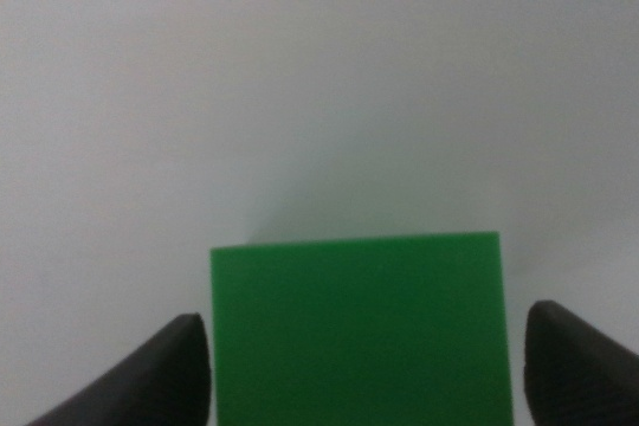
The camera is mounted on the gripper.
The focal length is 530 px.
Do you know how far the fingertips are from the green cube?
1.7 cm
